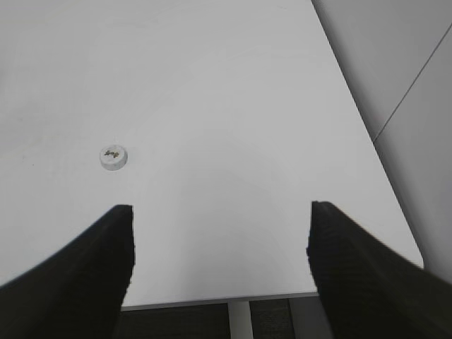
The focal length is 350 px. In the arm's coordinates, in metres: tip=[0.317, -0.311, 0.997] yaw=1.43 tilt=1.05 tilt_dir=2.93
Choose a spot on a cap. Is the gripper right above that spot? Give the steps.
Cap: pixel (112, 157)
Going straight down, the gripper lands at: (191, 335)
Offset right in the image ≈ -0.097 m
Offset up in the image ≈ 0.182 m
Image right, in the arm's axes = (cos(yaw), sin(yaw)) = (cos(1.43), sin(1.43)) = (0.140, 0.990)
Image up, in the arm's axes = (-sin(yaw), cos(yaw)) = (-0.990, 0.140)
Move = offset right × image right + offset up × image up = -0.097 × (0.140, 0.990) + 0.182 × (-0.990, 0.140) = (-0.194, -0.071) m
New position = tip + move = (0.317, -0.311) + (-0.194, -0.071) = (0.123, -0.382) m
Length of the move = √((-0.194)² + (-0.071)²) = 0.207 m
Lined up (within 0.02 m)? 0.207 ≥ 0.02, so no
